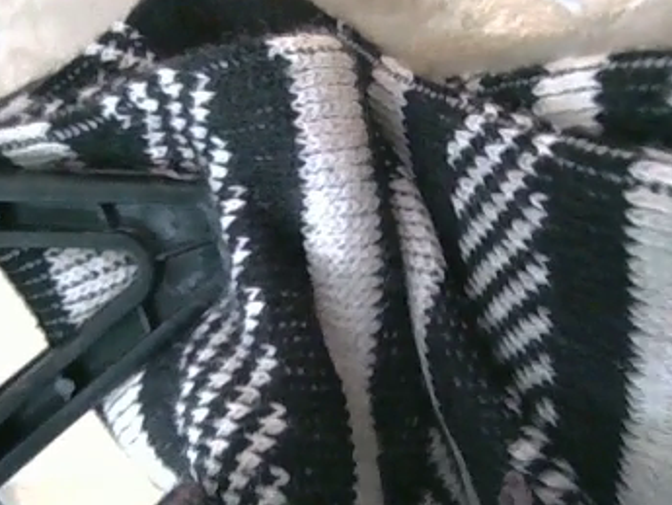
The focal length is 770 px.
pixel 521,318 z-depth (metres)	0.092
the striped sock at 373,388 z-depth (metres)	0.097
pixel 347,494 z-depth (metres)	0.093
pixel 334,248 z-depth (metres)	0.096
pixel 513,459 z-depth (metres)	0.093
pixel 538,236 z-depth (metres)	0.086
